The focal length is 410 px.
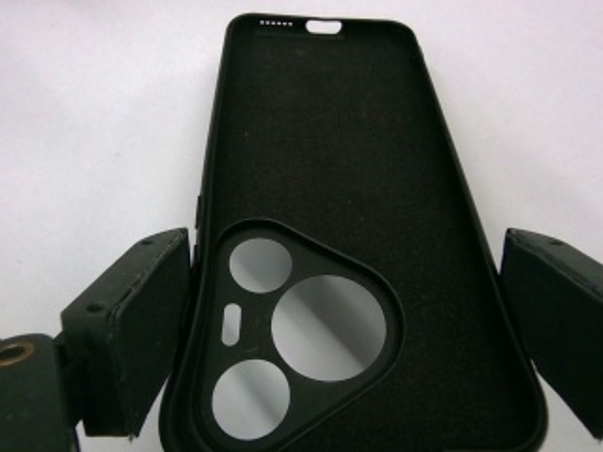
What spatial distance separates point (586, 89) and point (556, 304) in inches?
6.34

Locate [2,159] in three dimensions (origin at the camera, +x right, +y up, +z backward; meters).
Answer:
(-0.118, 0.026, -0.163)

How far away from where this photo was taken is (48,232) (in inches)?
5.83

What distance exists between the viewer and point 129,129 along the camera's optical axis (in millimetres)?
171

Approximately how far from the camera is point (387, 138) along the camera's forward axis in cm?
15.6

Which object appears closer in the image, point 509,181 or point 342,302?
point 342,302

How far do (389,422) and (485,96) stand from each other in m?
0.154

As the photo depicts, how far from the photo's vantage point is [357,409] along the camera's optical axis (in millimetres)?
87

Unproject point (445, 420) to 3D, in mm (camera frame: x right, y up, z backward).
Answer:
(30, -41, -85)

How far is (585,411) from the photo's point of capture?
69 mm

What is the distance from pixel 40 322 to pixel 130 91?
0.339ft

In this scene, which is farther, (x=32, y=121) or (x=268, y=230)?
(x=32, y=121)

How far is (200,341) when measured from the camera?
92mm

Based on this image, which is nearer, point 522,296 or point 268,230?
point 522,296

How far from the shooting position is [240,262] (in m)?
0.115

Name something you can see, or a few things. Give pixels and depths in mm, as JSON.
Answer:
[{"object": "case", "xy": [336, 142], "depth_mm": 153}]

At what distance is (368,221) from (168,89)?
0.115 metres

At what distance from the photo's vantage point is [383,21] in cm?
19.0
